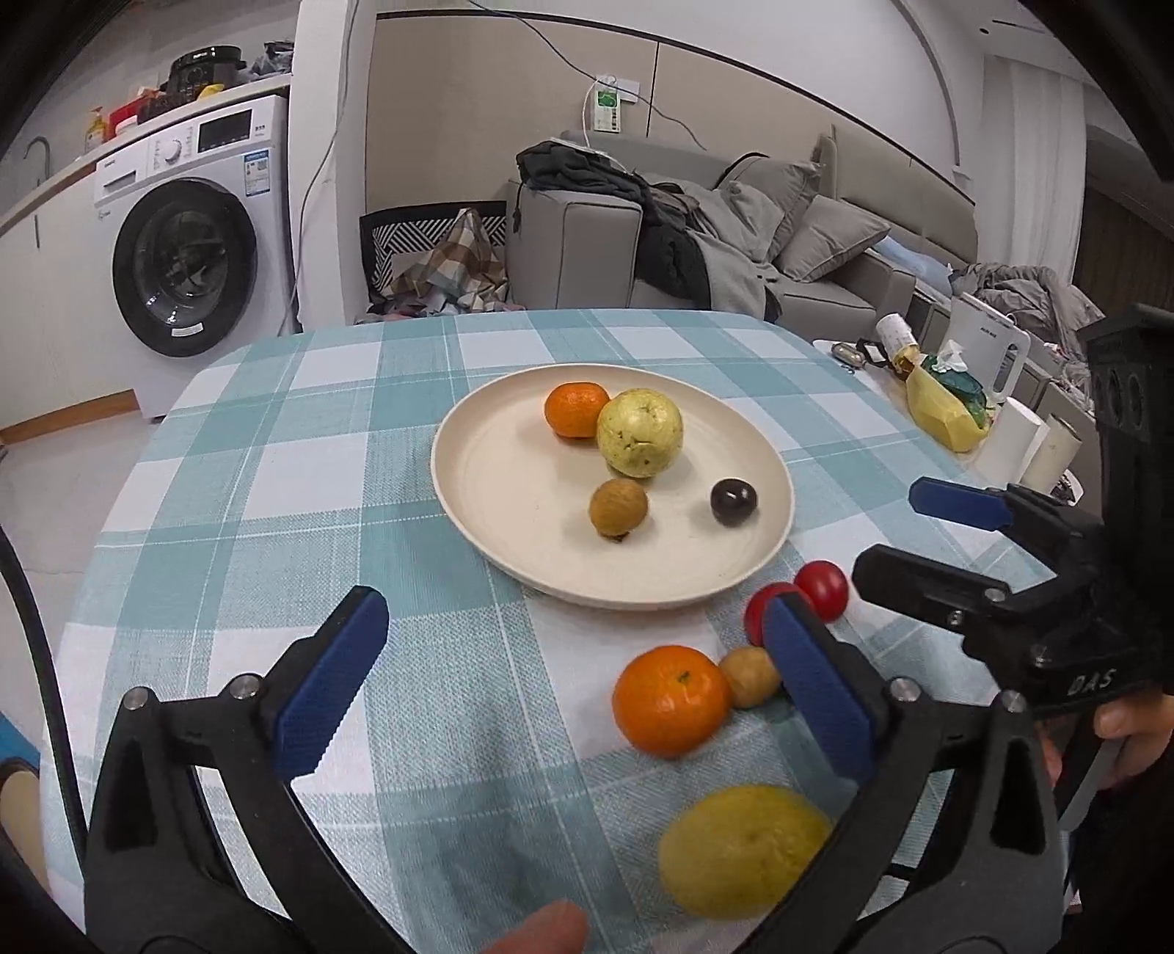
In this photo, the way the teal checked cloth seen at [309, 470] must go, left or right, to reach the yellow-green guava is right.
The teal checked cloth seen at [309, 470], compared to the brown longan, appears on the left side in the image.
compared to the teal checked cloth seen at [309, 470], the yellow bag seen at [947, 412] is more to the right in this shot.
